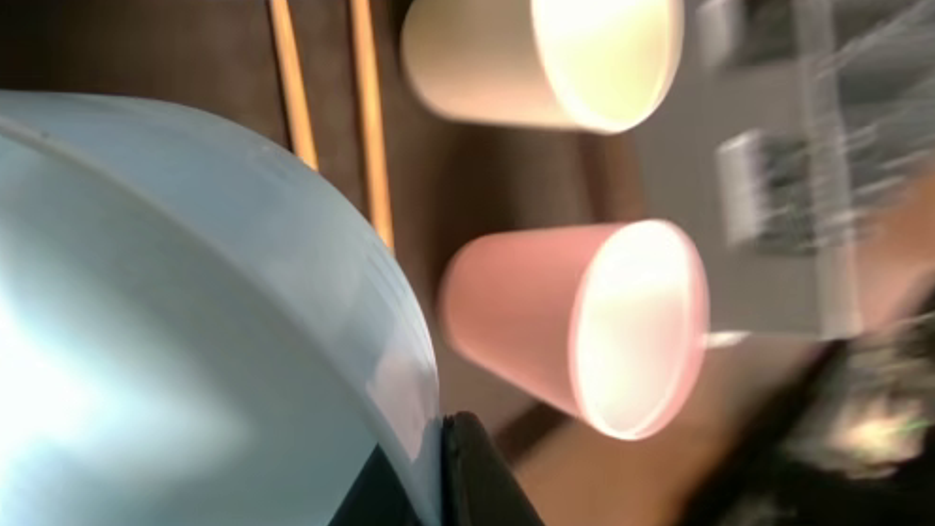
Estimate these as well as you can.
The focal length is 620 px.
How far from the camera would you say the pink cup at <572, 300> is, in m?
Somewhere near 0.197 m.
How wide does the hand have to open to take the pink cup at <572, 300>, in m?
Maybe 0.066 m.
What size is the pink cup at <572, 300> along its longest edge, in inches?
Roughly 4.0 in.
